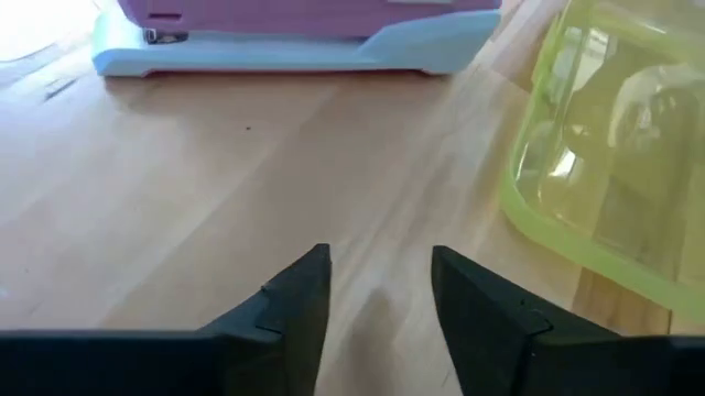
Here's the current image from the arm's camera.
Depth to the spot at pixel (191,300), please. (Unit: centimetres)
11.1
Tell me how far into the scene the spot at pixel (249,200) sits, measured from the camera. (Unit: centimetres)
13.0
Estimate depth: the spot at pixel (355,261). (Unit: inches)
5.1
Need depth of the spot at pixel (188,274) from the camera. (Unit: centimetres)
11.5
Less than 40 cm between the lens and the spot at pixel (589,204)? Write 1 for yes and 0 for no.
1
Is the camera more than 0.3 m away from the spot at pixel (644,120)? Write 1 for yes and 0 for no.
0
